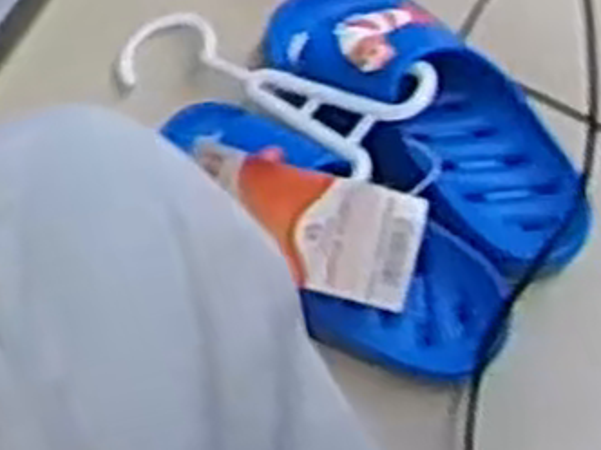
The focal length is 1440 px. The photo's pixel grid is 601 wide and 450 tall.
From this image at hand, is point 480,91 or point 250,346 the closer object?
point 250,346

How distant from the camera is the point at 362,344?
74.7 centimetres

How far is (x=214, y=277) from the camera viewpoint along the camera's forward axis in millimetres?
567

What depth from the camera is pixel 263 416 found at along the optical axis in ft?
1.836

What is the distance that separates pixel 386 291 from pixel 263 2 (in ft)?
0.714

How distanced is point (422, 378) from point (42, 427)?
255 mm

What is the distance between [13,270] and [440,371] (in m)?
0.279

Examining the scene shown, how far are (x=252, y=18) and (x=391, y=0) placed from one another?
0.094 metres

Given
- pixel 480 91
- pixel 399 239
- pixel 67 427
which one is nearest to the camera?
pixel 67 427

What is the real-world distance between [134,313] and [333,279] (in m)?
0.199

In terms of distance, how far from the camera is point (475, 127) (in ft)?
2.631

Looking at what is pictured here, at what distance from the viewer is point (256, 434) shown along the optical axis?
55.6 centimetres

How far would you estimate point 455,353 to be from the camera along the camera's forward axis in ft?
2.506

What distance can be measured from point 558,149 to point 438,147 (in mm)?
66

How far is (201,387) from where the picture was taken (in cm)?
54.9

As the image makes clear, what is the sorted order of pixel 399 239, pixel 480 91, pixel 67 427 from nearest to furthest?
pixel 67 427 → pixel 399 239 → pixel 480 91

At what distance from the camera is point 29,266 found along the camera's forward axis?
556mm

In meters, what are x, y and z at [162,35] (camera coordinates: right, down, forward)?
(-0.081, -0.111, 0.843)

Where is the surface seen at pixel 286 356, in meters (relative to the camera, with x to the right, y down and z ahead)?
(-0.005, 0.052, 0.576)

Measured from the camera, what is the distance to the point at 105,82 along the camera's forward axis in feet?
2.780

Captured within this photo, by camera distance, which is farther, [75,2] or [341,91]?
[75,2]

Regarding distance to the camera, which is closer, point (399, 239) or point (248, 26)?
point (399, 239)

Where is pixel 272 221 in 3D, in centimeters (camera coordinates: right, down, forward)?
(-1.4, -0.2, 74.4)
